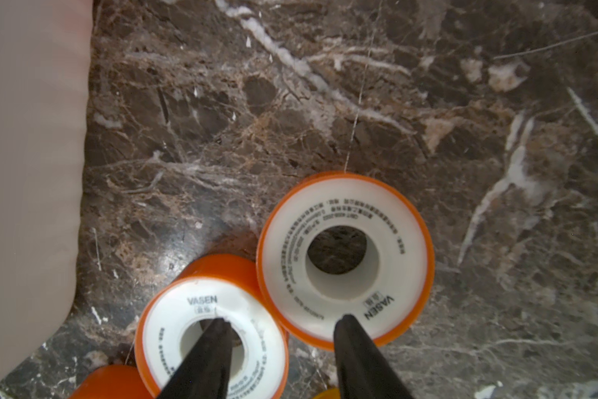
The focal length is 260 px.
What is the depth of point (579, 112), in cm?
11.3
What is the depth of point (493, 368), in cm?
13.1
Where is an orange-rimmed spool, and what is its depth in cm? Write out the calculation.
Pixel: (384, 291)
Edges: (260, 237), (430, 288)
Apparent size = √((430 - 260)² + (288 - 237)²) = 177 px
Physical size ≈ 7.4 cm
Distance = focal length × physical size / apparent size = 260 × 7.4 / 177 = 10.9 cm
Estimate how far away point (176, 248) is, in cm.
13.9
